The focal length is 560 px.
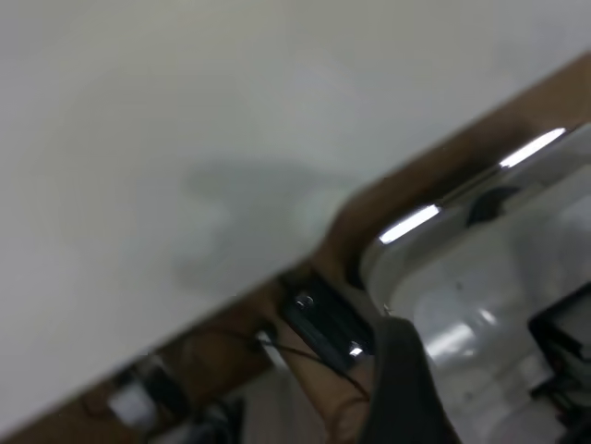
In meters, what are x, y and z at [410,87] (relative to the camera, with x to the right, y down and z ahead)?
(0.088, -0.114, 0.459)

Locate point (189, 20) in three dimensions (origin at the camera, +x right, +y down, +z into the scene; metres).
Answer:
(-0.087, -0.162, 0.443)

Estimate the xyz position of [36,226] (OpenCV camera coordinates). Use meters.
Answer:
(-0.214, -0.002, 0.461)

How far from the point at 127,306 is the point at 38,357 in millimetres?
87

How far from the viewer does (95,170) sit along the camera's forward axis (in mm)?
457

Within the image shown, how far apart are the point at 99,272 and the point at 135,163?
0.314ft

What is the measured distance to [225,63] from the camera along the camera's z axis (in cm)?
44.9

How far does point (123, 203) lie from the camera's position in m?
0.462

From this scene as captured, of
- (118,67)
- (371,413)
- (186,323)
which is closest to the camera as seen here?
(371,413)

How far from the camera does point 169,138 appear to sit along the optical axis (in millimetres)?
456

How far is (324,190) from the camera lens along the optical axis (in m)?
0.468

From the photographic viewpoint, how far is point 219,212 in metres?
0.467

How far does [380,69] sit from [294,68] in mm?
70

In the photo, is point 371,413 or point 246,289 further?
point 246,289

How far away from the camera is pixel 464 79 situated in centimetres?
46.0

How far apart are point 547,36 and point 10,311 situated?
490 millimetres

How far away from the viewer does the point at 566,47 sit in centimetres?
46.0

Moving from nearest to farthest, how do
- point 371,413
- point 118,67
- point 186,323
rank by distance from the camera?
point 371,413 → point 118,67 → point 186,323

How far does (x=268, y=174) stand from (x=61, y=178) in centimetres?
16.5

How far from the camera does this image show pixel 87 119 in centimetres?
45.0

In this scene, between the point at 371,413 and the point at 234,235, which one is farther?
the point at 234,235

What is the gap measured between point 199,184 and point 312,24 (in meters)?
0.156

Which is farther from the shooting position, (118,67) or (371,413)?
(118,67)
